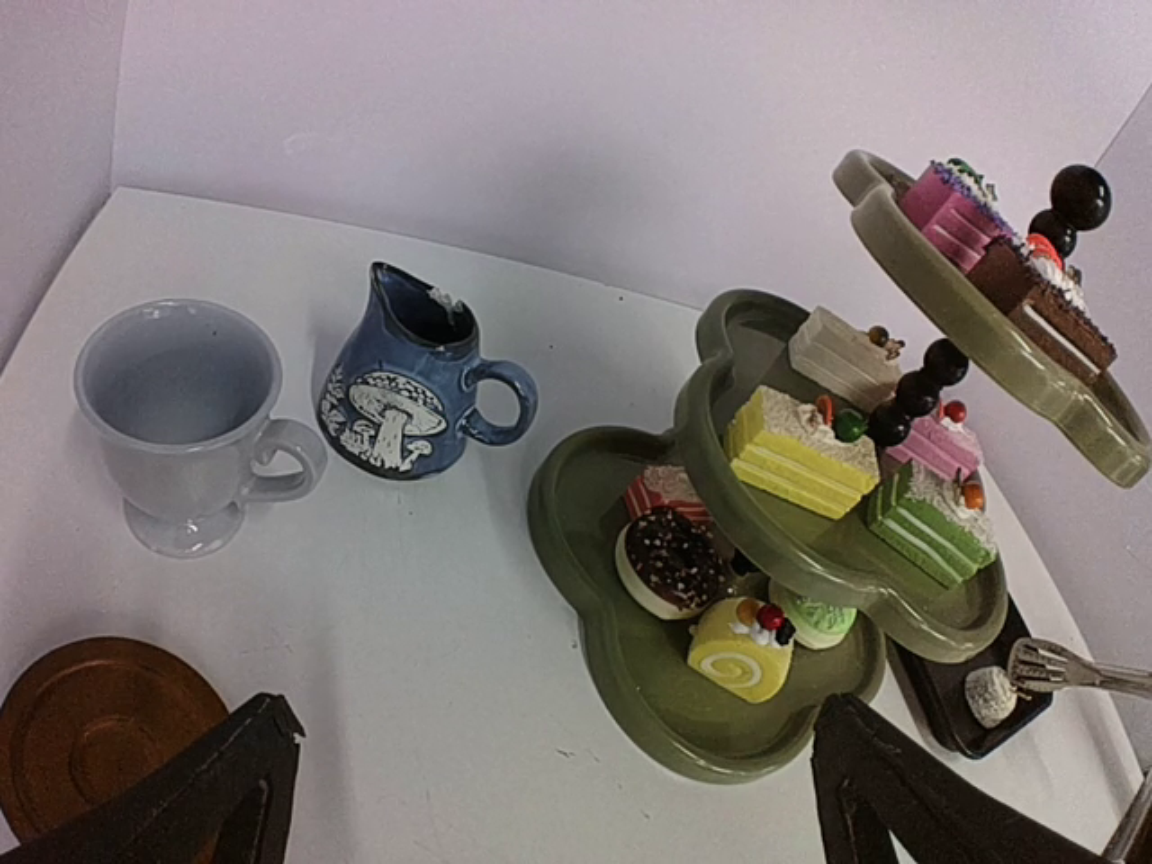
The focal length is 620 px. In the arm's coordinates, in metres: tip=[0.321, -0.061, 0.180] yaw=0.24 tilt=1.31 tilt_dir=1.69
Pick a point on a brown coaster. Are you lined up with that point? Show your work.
Brown coaster: pixel (99, 729)
Where the gripper would land if lowered straight down: (378, 848)
Error right in the picture ≈ -0.122 m
Error up in the picture ≈ 0.014 m
Picture right, in the arm's axes = (cos(yaw), sin(yaw)) = (cos(0.24), sin(0.24)) = (0.971, 0.238)
Picture up, in the arm's axes = (-sin(yaw), cos(yaw)) = (-0.238, 0.971)
Move = error right * picture right + error up * picture up = -0.122 * (0.971, 0.238) + 0.014 * (-0.238, 0.971) = (-0.122, -0.015) m
Target = tip + move = (0.321, -0.061) + (-0.122, -0.015) = (0.199, -0.076) m
Length of the move = sqrt((-0.122)^2 + (-0.015)^2) = 0.123 m
Lined up (within 0.02 m)? 0.123 >= 0.02, so no
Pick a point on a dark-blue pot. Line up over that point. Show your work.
Dark-blue pot: pixel (405, 387)
Where the gripper would land if lowered straight down: (378, 848)
Error right in the picture ≈ -0.035 m, after correcting for the viewing angle (in raw pixels, the point is right of the landing spot)
Error up in the picture ≈ 0.206 m
Picture right, in the arm's axes = (cos(yaw), sin(yaw)) = (cos(0.24), sin(0.24)) = (0.971, 0.238)
Picture up, in the arm's axes = (-sin(yaw), cos(yaw)) = (-0.238, 0.971)
Move = error right * picture right + error up * picture up = -0.035 * (0.971, 0.238) + 0.206 * (-0.238, 0.971) = (-0.083, 0.192) m
Target = tip + move = (0.321, -0.061) + (-0.083, 0.192) = (0.238, 0.131) m
Length of the move = sqrt((-0.083)^2 + 0.192^2) = 0.209 m
Lined up before moving (within 0.02 m)? 0.209 >= 0.02, so no
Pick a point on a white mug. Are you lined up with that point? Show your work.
White mug: pixel (182, 414)
Where the gripper would land if lowered straight down: (378, 848)
Error right in the picture ≈ -0.135 m
Error up in the picture ≈ 0.155 m
Picture right, in the arm's axes = (cos(yaw), sin(yaw)) = (cos(0.24), sin(0.24)) = (0.971, 0.238)
Picture up, in the arm's axes = (-sin(yaw), cos(yaw)) = (-0.238, 0.971)
Move = error right * picture right + error up * picture up = -0.135 * (0.971, 0.238) + 0.155 * (-0.238, 0.971) = (-0.168, 0.118) m
Target = tip + move = (0.321, -0.061) + (-0.168, 0.118) = (0.153, 0.057) m
Length of the move = sqrt((-0.168)^2 + 0.118^2) = 0.205 m
Lined up (within 0.02 m)? 0.205 >= 0.02, so no
